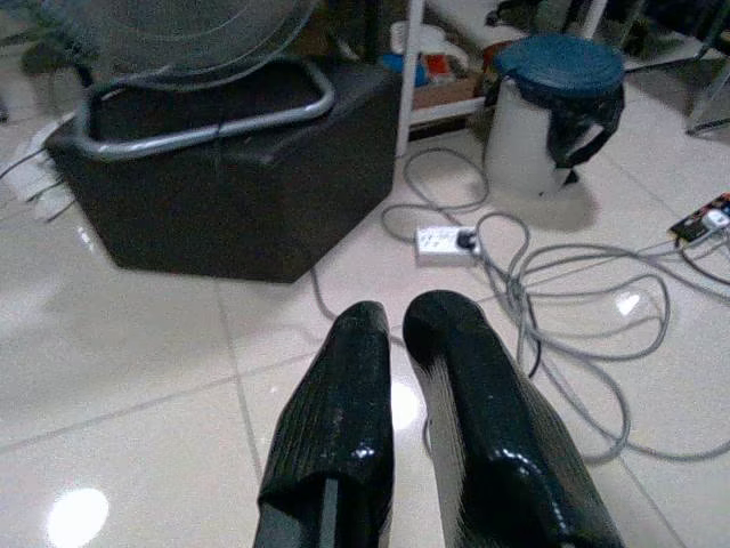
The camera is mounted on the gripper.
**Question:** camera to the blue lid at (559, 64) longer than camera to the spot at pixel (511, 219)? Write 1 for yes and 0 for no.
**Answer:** 0

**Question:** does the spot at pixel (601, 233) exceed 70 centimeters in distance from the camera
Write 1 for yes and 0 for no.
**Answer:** 1

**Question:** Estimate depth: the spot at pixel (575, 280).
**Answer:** About 100.7 centimeters.

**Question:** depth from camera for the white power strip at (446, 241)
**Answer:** About 101.5 centimeters.

